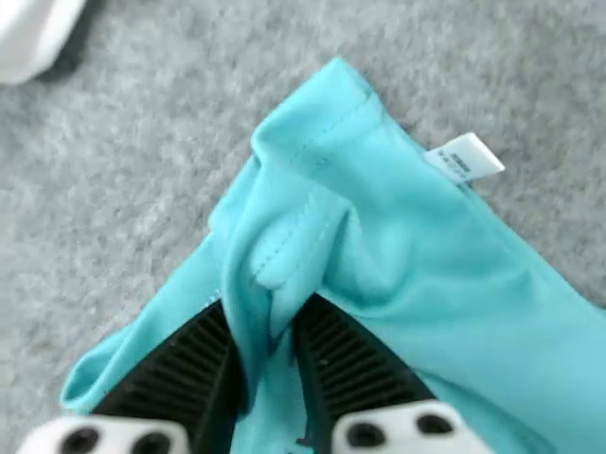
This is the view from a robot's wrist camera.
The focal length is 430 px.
the spot at pixel (49, 120) distance to camera	117 millimeters
camera-to-spot at pixel (567, 278) distance	140 millimeters
measured depth of the teal shirt at (426, 264)	124 millimeters
range to the spot at pixel (441, 356)	129 millimeters
the spot at pixel (315, 177) distance from viewpoint	117 millimeters
the spot at pixel (444, 109) depth value	123 millimeters
